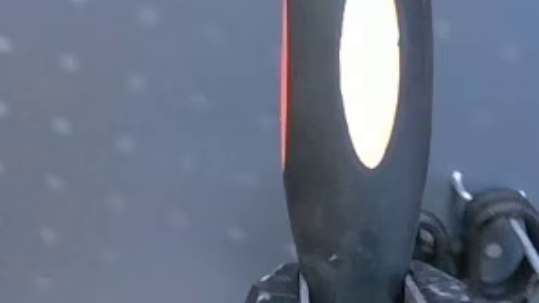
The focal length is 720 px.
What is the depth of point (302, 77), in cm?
11.2
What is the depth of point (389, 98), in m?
0.109
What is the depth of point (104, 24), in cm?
24.6
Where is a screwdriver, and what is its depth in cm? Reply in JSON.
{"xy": [351, 160], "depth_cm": 11.0}
